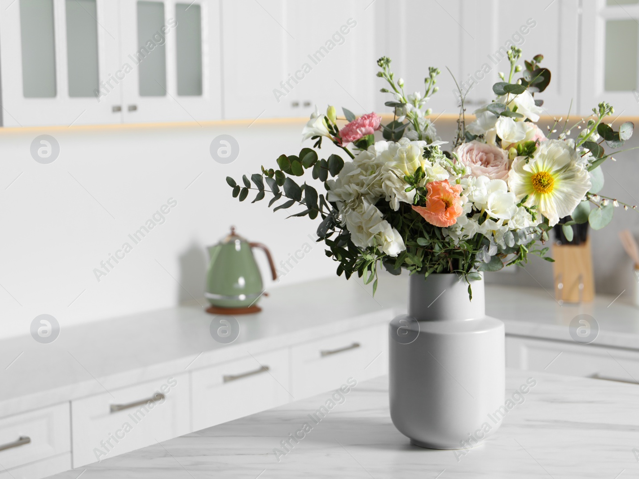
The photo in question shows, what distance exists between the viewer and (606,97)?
2670 mm

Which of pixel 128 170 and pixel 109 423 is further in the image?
pixel 128 170

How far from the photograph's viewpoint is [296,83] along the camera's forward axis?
2828 mm

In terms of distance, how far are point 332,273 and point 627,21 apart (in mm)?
1625

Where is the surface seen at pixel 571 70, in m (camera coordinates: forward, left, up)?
(2.73, -0.87, 0.58)

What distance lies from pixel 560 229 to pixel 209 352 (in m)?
1.51

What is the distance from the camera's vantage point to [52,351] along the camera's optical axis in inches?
89.7

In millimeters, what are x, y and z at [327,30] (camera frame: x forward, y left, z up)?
(2948, -30, 780)

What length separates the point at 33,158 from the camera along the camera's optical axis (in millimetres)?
2444

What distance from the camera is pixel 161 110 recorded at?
2.40 m

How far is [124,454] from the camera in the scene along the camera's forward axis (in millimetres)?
1280

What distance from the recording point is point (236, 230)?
314 centimetres

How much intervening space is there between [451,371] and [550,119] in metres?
2.03

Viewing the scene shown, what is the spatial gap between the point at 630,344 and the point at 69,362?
1687 mm

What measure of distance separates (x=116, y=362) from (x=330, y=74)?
4.55 ft

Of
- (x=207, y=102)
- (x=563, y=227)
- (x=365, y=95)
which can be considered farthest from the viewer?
(x=365, y=95)

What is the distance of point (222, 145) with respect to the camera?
120 inches

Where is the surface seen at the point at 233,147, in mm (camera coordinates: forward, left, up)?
(3078, 336, 359)

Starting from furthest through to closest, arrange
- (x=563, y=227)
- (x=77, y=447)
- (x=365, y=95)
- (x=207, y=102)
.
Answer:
1. (x=365, y=95)
2. (x=207, y=102)
3. (x=77, y=447)
4. (x=563, y=227)

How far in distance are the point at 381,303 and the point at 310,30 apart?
1037 millimetres

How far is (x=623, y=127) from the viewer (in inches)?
43.7

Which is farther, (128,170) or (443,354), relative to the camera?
(128,170)

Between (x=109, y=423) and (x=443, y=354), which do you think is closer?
(x=443, y=354)
